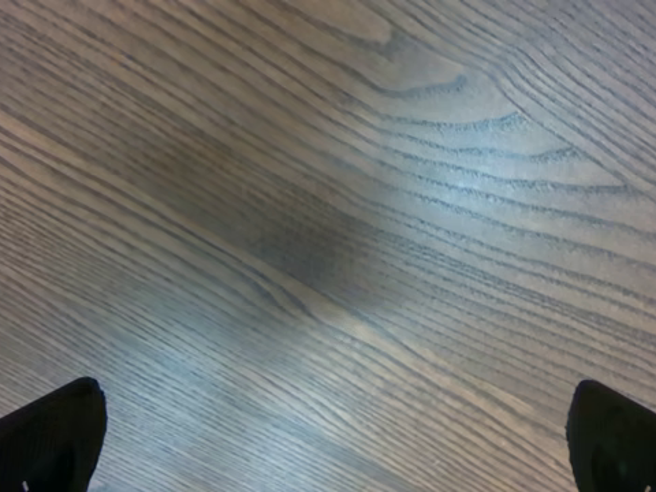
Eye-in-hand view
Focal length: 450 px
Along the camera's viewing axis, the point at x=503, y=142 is 207 millimeters out.
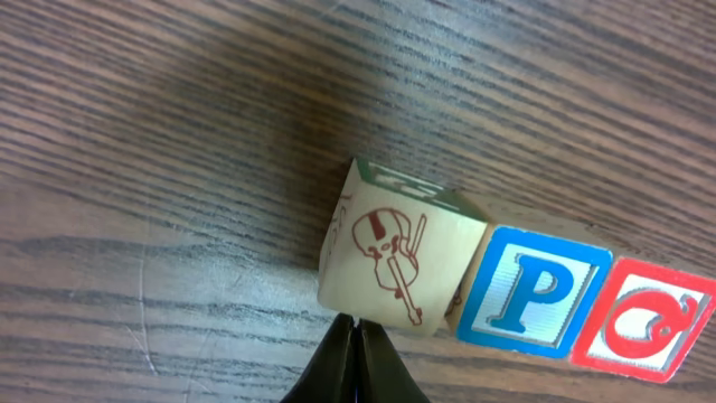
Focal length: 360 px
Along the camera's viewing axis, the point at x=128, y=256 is 107 millimeters out.
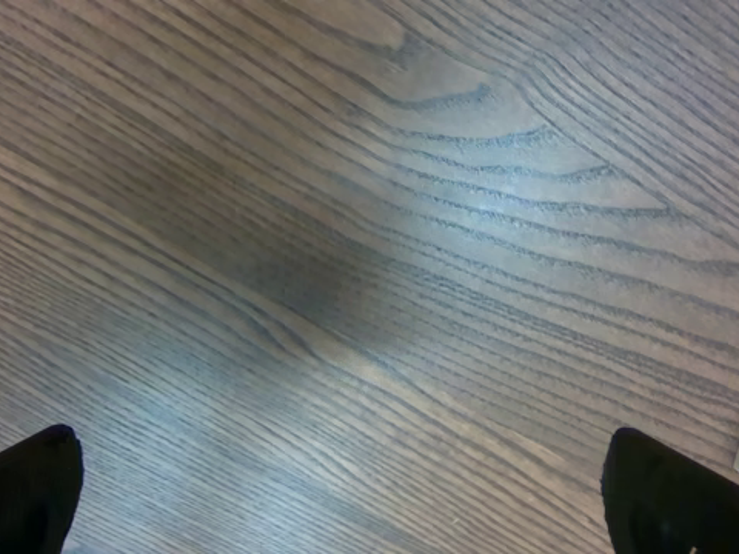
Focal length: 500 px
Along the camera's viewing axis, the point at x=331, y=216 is 212 millimeters out.
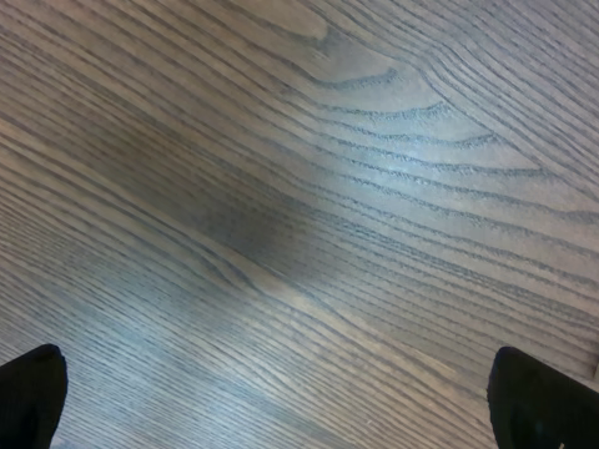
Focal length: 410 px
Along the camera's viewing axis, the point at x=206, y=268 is 221 millimeters out.
